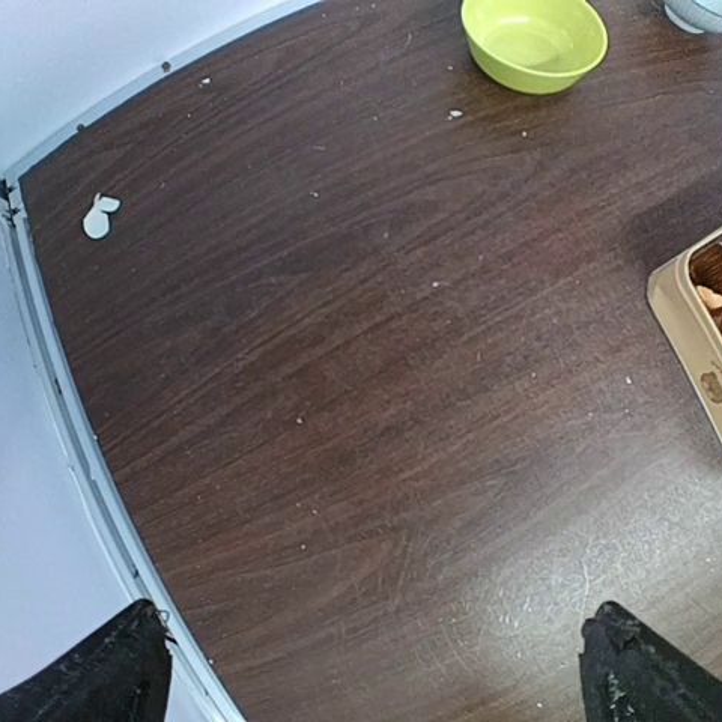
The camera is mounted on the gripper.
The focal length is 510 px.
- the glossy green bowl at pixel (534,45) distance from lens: 13.6 inches
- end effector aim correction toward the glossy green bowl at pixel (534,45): 5.2 inches right; 7.7 inches up
